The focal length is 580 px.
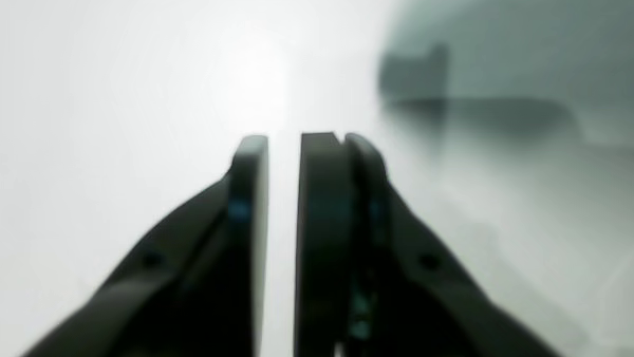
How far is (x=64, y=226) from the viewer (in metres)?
0.213

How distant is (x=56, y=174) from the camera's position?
0.664 feet

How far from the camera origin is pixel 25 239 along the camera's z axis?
0.728 feet

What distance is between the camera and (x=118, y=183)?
196mm

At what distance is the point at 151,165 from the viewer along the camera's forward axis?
0.618 feet

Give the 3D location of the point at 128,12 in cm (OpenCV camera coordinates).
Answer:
(-5.4, -4.8, 16.7)

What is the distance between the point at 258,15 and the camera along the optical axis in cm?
15.7

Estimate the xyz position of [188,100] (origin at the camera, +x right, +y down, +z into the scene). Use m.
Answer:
(-0.039, -0.023, 0.173)

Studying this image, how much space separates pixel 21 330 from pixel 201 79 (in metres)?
0.159

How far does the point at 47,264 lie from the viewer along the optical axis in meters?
0.225

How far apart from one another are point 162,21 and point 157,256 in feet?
0.324

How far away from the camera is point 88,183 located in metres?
0.200

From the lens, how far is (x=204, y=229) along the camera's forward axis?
9.2cm

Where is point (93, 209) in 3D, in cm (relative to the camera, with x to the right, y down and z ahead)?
(-8.0, 1.1, 20.5)
